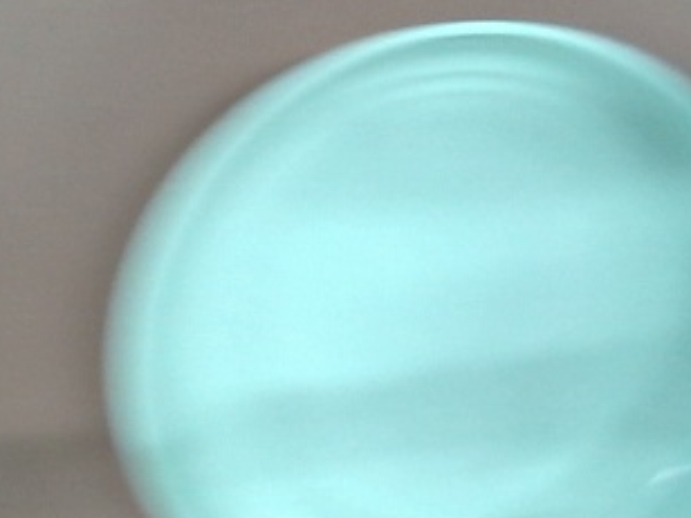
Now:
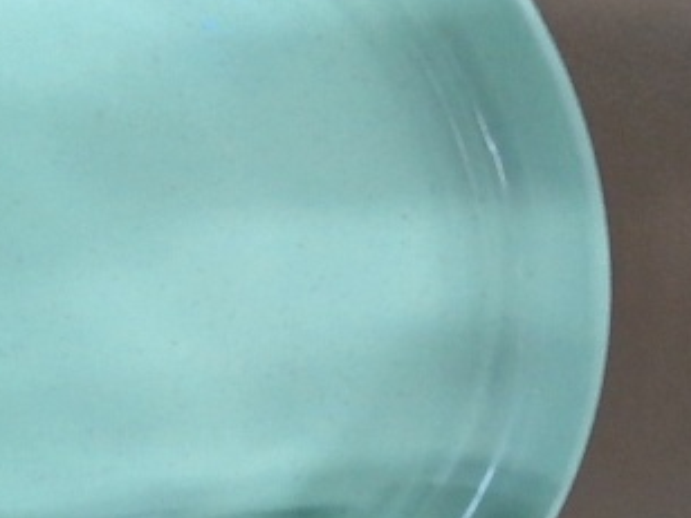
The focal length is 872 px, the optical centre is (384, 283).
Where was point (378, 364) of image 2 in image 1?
[637, 367]
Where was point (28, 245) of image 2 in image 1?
[452, 305]
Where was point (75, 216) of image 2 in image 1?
[479, 288]
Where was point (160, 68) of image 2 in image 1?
[534, 208]
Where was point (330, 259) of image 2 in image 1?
[614, 307]
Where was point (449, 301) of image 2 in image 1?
[682, 329]
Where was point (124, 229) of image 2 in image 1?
[504, 295]
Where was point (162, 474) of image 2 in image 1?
[507, 437]
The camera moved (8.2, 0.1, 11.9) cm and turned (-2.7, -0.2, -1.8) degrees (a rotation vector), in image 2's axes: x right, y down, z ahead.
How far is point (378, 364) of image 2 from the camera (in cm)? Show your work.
In image 1: (637, 367)
Lens distortion: small
Corrected for the turn = (637, 367) rotated by (2.7, 0.2, 1.8) degrees = (637, 334)
Shift in x = 637 - 378 = 259 px
Pixels from centre = 637 - 384 = 253 px
Depth = (focal length * move right - pixels from centre * move ahead) / shift = (872 * 8.2 - 253 * 11.9) / 259 = (7150.4 - 3010.7) / 259 = 4139.7 / 259 = 16.0 cm
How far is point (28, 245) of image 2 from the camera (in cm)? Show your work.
In image 1: (452, 305)
Lens distortion: small
Corrected for the turn = (452, 305) rotated by (2.7, 0.2, 1.8) degrees = (455, 266)
Shift in x = 455 - 28 = 427 px
Pixels from centre = 455 - 384 = 71 px
Depth = (focal length * move right - pixels from centre * move ahead) / shift = (872 * 8.2 - 71 * 11.9) / 427 = (7150.4 - 844.9) / 427 = 6305.5 / 427 = 14.8 cm
